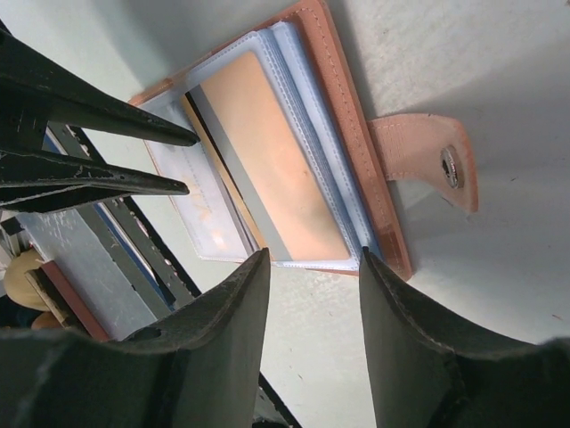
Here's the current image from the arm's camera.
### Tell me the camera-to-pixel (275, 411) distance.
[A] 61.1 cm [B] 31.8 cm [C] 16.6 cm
[B] 31.8 cm

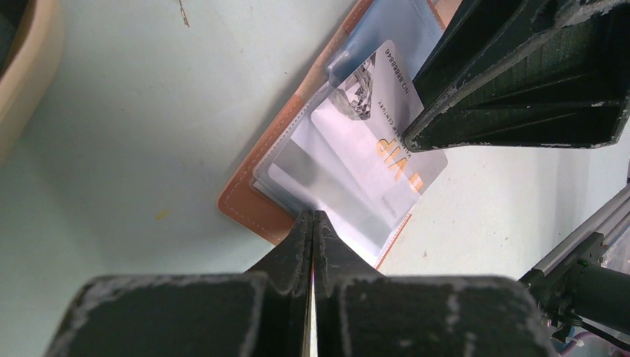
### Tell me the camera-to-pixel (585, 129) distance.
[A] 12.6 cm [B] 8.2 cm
[A] 12.6 cm

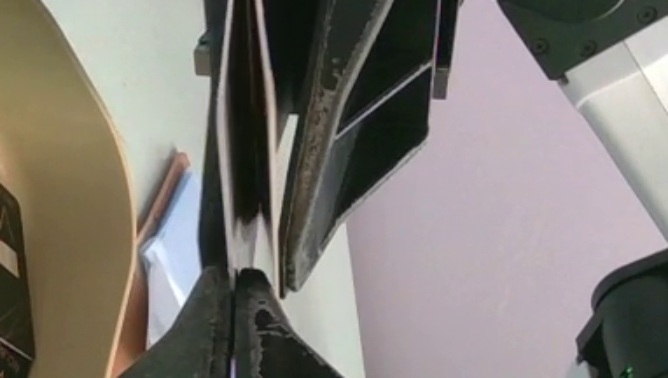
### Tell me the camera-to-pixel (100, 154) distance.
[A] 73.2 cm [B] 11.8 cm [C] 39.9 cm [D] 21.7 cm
[D] 21.7 cm

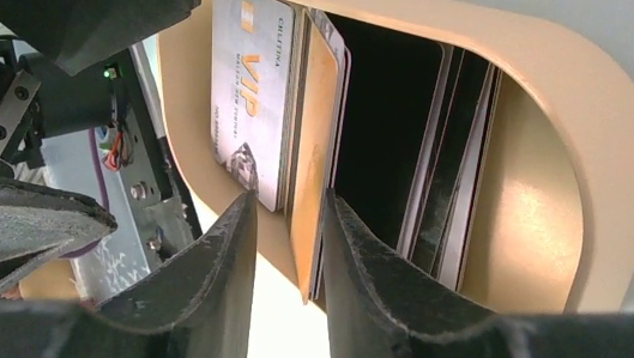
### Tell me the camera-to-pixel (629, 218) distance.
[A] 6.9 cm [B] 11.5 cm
[B] 11.5 cm

